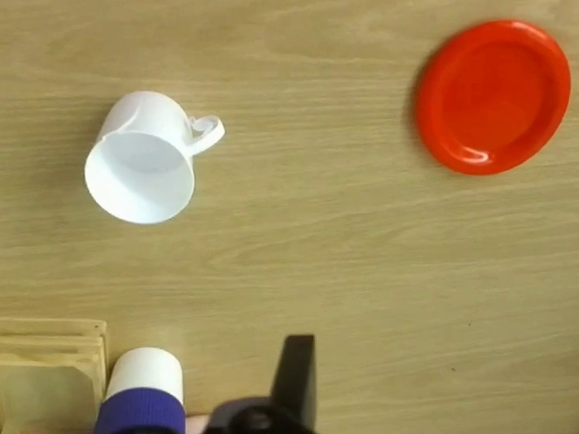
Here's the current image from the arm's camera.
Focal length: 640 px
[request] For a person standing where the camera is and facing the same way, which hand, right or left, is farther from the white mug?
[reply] right
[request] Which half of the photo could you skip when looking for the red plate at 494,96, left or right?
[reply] left
